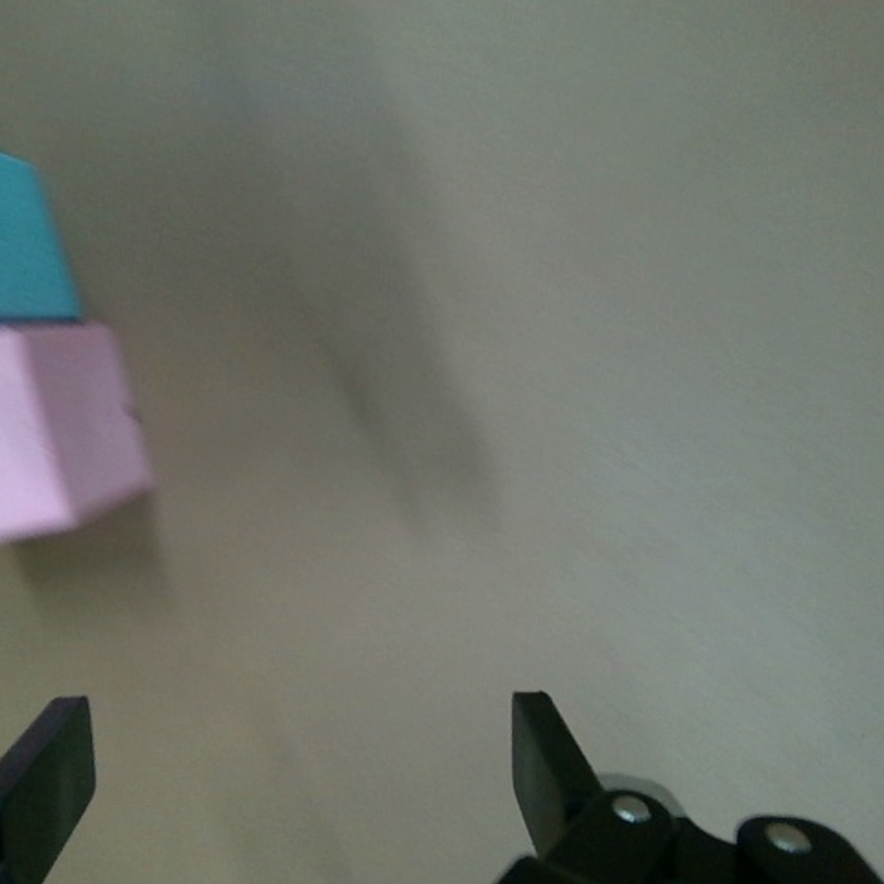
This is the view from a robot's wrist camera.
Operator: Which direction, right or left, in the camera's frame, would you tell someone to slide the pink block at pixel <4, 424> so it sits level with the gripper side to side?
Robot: right
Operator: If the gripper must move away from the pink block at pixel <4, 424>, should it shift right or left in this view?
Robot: right
